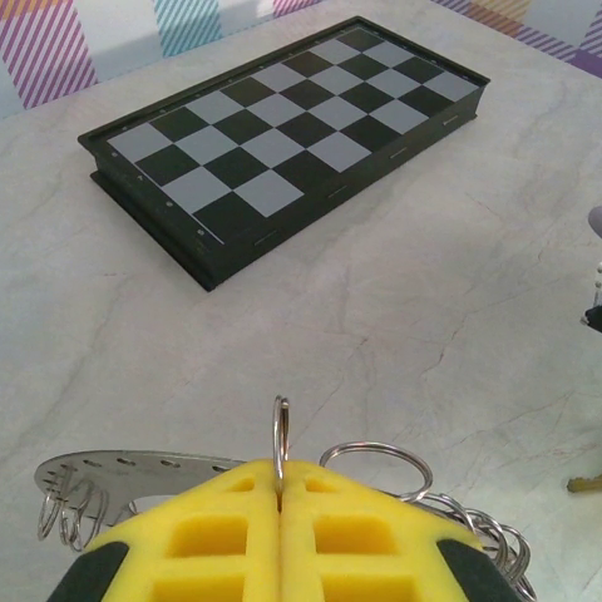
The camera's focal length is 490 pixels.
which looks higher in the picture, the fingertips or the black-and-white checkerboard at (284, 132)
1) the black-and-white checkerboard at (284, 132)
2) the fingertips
1
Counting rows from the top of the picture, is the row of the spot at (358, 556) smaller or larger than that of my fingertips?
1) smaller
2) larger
2
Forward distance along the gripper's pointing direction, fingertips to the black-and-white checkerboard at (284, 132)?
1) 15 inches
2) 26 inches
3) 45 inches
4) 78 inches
1
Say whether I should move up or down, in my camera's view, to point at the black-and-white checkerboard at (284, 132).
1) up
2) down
1
